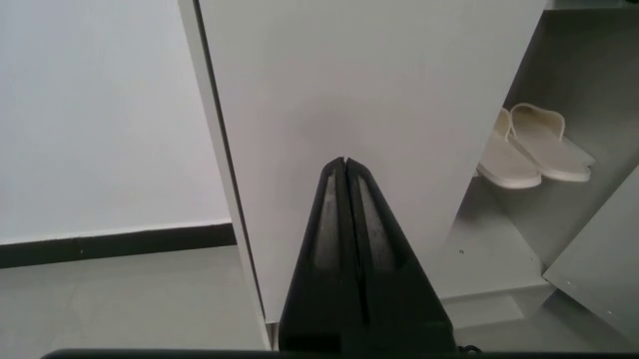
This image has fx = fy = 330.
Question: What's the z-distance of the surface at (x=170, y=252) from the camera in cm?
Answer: 75.6

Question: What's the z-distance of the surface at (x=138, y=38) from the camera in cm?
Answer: 46.6

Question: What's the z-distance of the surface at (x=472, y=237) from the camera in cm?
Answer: 61.8

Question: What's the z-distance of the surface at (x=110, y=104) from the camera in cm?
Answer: 52.4

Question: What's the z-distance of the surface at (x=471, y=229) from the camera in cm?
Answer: 63.1

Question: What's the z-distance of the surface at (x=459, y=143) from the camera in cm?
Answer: 30.1

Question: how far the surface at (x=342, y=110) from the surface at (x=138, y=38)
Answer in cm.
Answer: 38.5

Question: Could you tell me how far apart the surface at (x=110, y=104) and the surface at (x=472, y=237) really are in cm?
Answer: 67.6

